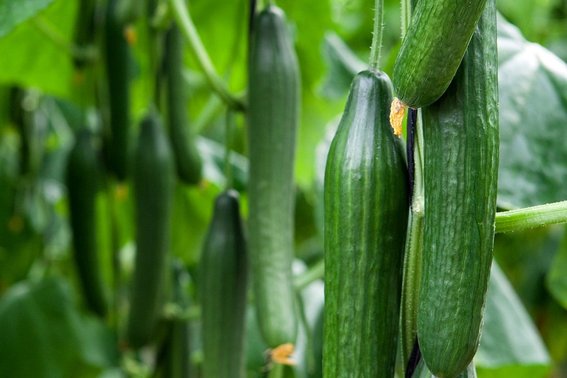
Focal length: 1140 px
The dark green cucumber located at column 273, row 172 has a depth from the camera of 89 centimetres.
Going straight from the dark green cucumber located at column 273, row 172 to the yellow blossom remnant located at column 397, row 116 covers 23 centimetres.
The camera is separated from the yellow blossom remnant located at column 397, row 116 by 67 centimetres.
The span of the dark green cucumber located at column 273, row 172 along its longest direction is 26 centimetres.
